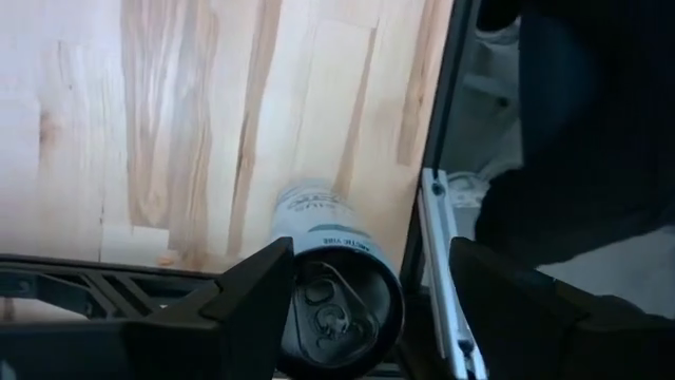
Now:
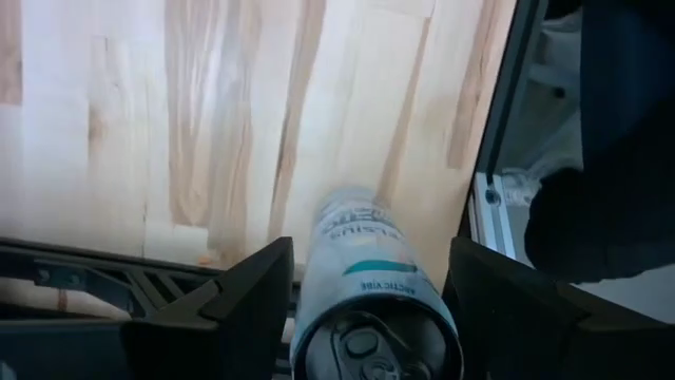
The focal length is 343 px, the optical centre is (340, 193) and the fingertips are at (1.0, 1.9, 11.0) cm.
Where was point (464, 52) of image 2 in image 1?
[407, 58]
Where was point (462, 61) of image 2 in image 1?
[406, 67]
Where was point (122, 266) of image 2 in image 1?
[78, 270]
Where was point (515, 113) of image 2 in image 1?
[454, 112]
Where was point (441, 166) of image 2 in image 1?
[391, 162]
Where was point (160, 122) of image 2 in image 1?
[117, 125]
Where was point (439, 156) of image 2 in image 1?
[389, 153]
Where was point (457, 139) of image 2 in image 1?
[404, 138]
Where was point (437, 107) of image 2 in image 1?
[385, 108]
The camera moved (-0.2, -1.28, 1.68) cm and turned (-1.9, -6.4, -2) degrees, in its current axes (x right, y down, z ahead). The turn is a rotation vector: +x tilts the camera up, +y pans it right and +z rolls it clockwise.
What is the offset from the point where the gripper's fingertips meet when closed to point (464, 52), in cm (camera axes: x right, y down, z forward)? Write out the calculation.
Same point in image 1: (407, 58)
Lens distortion: small
Corrected for the turn = (407, 58) rotated by (1.9, 6.4, 2) degrees = (454, 44)
Disparity in x = 454 − 464 = -10 px
Pixels from centre = 454 − 340 = 114 px
Depth = (focal length × move right − pixels from centre × move ahead) / disparity = (343 × (-0.2) − 114 × 1.68) / (-10) = (-68.6 − 191.52) / (-10) = -260.12 / (-10) = 26.0 cm
Right of the camera ≈ 9.5 cm
Down from the camera ≈ -10.9 cm
Offset = (right, down, depth) − fingertips = (9.5, -10.9, 26.0) − (1.0, 1.9, 11.0) = (8.5, -12.8, 15.0) cm
Between the fingers? no
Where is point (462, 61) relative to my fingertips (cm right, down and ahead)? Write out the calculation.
Same point in image 1: (406, 67)
Lens distortion: small
Corrected for the turn = (406, 67) rotated by (1.9, 6.4, 2) degrees = (453, 53)
Disparity in x = 453 − 462 = -9 px, too small to triangulate
Estimated depth ≈ 26.1 cm
Right of the camera = (x − centre x) × depth / focal length = (462 − 340) × 26.1 / 343 = 9.3 cm
Down from the camera = (y − centre y) × depth / focal length = (61 − 193) × 26.1 / 343 = -10.0 cm
Offset = (right, down, depth) − fingertips = (9.3, -10.0, 26.1) − (1.0, 1.9, 11.0) = (8.3, -11.9, 15.1) cm
Between the fingers? no
